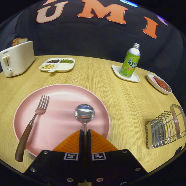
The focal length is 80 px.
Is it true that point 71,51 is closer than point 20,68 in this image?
No

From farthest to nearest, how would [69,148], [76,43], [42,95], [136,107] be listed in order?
[76,43] → [136,107] → [42,95] → [69,148]

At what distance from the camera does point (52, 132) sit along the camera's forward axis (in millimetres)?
136

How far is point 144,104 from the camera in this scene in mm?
255

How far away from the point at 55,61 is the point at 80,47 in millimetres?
291

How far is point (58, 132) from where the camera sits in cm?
13.9

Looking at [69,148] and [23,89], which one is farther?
[23,89]

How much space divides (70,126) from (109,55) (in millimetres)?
629

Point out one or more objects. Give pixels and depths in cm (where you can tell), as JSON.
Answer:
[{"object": "fork", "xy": [27, 132], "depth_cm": 9.6}, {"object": "spoon", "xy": [84, 113]}, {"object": "pink plate", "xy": [62, 93], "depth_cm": 21.6}, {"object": "wire holder", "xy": [166, 128]}]

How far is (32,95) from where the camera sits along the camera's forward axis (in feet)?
0.553

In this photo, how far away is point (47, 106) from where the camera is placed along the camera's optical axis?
7.01 inches

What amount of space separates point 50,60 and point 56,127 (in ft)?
1.297

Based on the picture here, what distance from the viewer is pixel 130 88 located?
1.028 feet

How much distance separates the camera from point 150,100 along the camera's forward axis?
0.280 metres

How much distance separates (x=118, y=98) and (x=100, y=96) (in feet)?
0.191

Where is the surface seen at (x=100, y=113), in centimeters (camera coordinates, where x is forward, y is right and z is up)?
(18.2, 1.6, -5.0)

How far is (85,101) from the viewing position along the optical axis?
0.208m

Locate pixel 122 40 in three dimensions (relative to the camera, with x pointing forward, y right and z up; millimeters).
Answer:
(484, 228, 452)
